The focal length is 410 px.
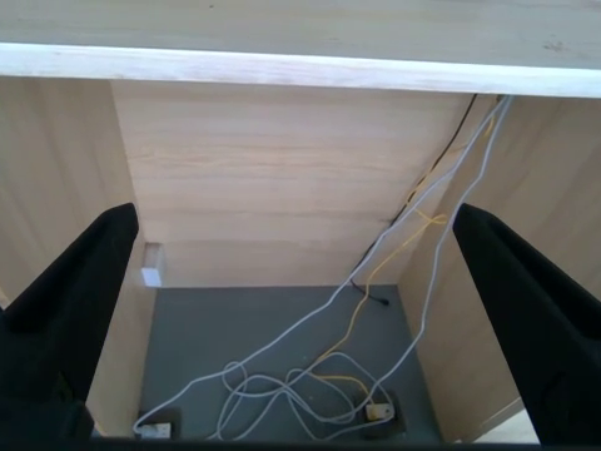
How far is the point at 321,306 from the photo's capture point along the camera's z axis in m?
1.211

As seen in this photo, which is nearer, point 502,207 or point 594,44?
point 594,44

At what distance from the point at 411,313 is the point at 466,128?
0.548 m

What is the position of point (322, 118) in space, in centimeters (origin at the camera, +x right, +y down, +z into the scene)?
(4.2, -20.8, 84.6)

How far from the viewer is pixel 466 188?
0.952m

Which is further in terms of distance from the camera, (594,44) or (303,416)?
(303,416)

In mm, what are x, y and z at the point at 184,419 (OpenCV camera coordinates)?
(-274, 460, 977)

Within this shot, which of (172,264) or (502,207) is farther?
(172,264)

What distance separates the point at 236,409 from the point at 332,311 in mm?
373

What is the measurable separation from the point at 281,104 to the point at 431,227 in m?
0.521

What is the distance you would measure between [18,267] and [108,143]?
1.123ft

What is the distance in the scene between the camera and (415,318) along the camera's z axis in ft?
3.878

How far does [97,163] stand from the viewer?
0.668 meters

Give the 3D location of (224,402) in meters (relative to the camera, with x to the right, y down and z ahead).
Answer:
(-0.185, 0.434, 1.013)

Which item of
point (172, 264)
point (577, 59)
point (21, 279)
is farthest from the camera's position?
point (172, 264)

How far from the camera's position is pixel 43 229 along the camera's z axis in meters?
0.485

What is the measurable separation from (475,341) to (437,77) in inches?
31.58

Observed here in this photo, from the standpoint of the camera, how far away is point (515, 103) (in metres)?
0.816

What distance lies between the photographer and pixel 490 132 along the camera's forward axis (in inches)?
33.92

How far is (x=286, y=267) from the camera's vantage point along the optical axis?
3.877 ft

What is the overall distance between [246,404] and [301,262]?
0.389 metres

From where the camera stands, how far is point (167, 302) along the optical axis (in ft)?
3.795

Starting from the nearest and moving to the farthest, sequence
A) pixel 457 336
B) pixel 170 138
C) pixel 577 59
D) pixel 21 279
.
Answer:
pixel 577 59 → pixel 21 279 → pixel 170 138 → pixel 457 336
